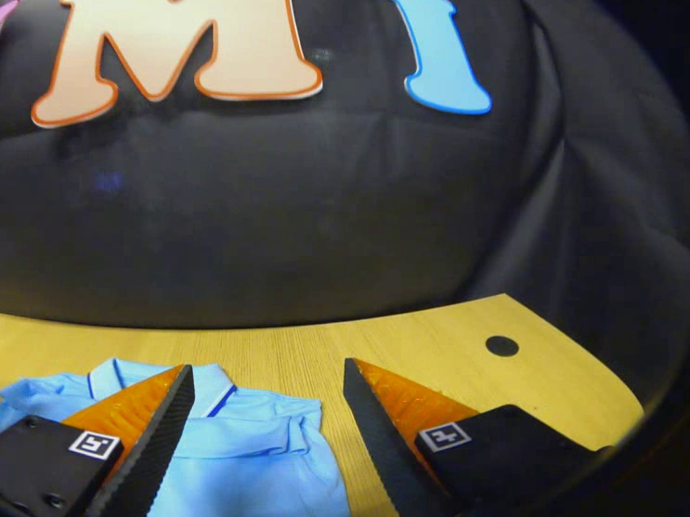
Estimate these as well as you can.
nearer to lens (pixel (x=384, y=381) / pixel (x=398, y=437)) - pixel (x=398, y=437)
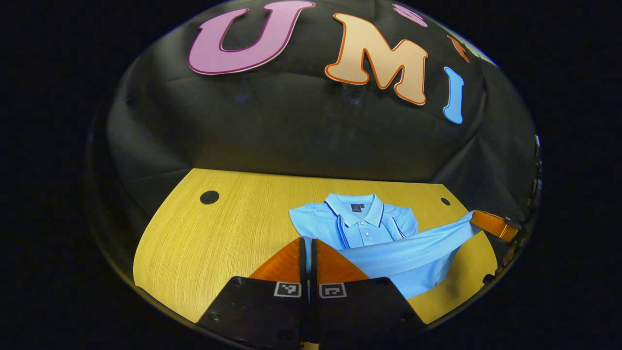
nearer to lens (pixel (x=189, y=163) / pixel (x=221, y=228)) - pixel (x=221, y=228)
